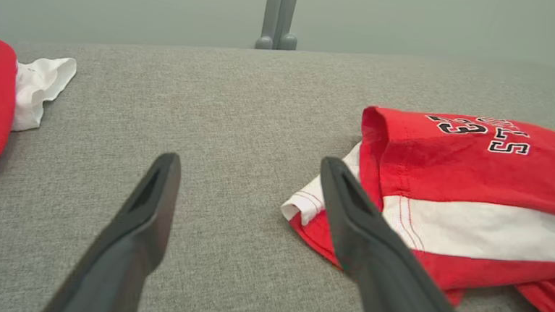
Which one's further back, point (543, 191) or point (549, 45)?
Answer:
point (549, 45)
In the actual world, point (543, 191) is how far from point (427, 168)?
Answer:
0.069 metres
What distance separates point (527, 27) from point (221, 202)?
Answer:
1.039 metres
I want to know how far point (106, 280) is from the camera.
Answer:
0.063 metres
